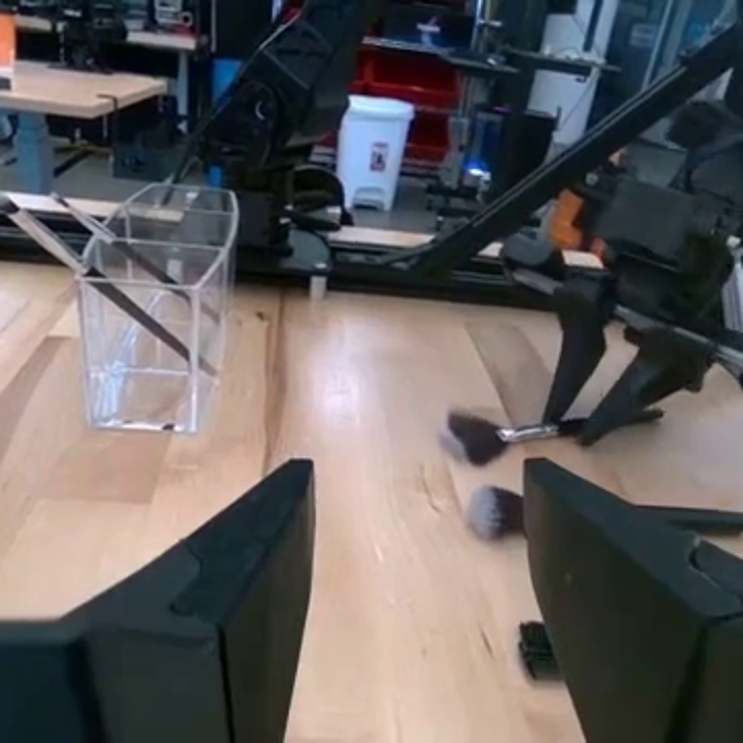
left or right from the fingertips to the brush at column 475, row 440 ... right
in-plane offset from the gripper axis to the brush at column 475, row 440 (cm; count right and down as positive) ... (5, 10)
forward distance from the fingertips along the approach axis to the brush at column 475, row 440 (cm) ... 24
